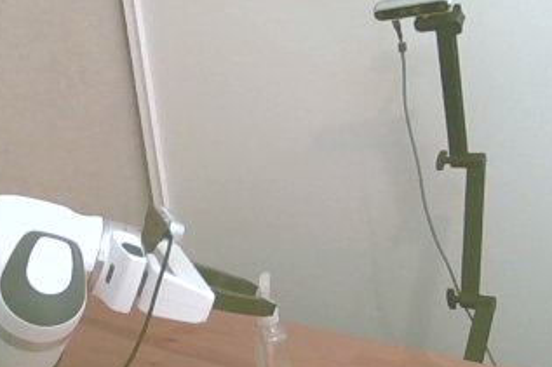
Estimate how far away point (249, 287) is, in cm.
87.4
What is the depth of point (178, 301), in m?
0.719
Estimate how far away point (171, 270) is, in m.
0.773
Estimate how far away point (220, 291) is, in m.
0.783
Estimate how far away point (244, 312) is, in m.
0.804
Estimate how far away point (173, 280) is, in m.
0.716
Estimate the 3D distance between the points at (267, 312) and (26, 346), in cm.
30.7
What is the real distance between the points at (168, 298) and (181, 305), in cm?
1.7
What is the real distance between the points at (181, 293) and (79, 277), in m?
0.120
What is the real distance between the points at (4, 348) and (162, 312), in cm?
16.8
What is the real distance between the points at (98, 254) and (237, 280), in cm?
25.0
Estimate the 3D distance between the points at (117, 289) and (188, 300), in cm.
7.6
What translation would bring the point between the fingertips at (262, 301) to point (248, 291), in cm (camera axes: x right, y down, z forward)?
-1.6, -1.0, 2.3
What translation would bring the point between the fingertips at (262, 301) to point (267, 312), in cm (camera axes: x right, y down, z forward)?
0.3, 0.8, -3.5
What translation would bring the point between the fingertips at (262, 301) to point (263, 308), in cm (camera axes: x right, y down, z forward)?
-0.2, 0.3, -3.8
